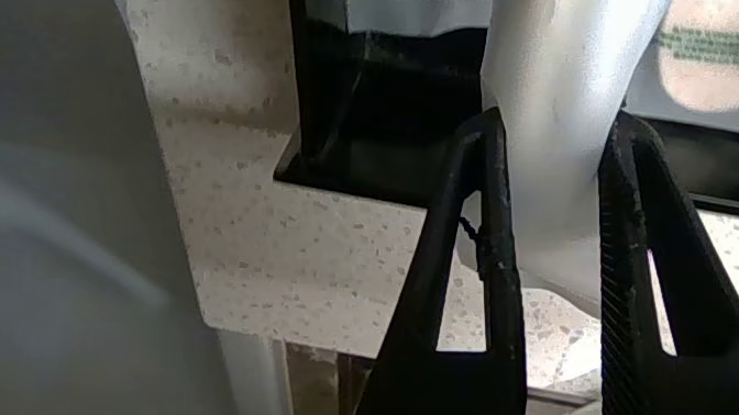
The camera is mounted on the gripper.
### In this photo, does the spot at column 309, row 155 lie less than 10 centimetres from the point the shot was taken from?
No

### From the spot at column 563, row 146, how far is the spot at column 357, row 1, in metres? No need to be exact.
About 0.06 metres

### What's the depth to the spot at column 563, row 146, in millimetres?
About 125 millimetres

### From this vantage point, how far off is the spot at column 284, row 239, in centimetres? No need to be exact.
About 27 centimetres

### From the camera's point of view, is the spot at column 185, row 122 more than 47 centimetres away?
No

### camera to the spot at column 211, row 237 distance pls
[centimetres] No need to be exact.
About 27 centimetres

